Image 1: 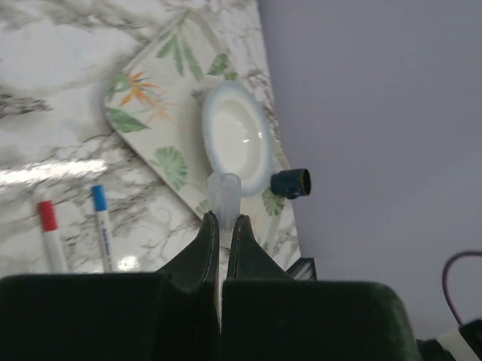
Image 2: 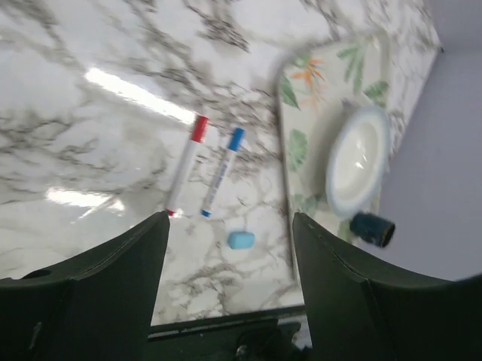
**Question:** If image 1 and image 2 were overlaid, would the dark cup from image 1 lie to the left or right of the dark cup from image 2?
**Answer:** Left

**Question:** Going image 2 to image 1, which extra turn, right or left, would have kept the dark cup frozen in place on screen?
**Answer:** Left

